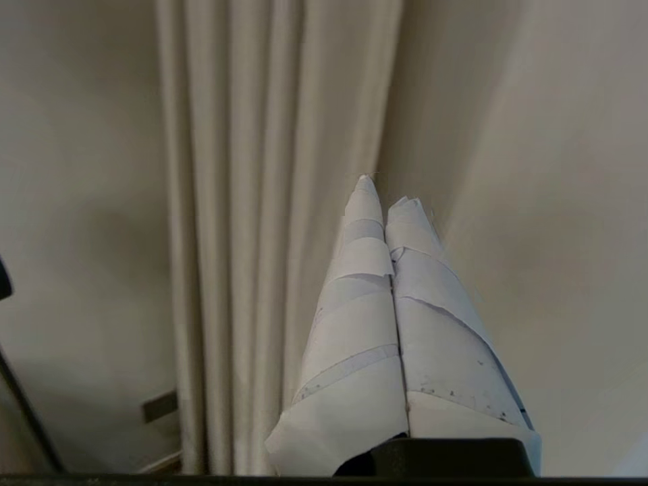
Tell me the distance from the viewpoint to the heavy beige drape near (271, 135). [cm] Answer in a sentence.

The heavy beige drape near (271, 135) appears at a camera distance of 50 cm.

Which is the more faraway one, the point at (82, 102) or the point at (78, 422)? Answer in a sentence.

Comparing how far the point at (82, 102) and the point at (78, 422) are from the camera, the farther is the point at (78, 422).

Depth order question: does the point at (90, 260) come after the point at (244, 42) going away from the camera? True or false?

true

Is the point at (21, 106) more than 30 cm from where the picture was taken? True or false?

true

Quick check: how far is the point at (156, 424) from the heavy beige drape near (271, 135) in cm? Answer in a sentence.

The distance separating the point at (156, 424) and the heavy beige drape near (271, 135) is roughly 103 cm.

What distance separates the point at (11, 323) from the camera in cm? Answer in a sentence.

In camera coordinates, the point at (11, 323) has a depth of 85 cm.

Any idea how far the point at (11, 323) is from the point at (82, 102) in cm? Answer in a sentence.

Between the point at (11, 323) and the point at (82, 102), the distance is 45 cm.

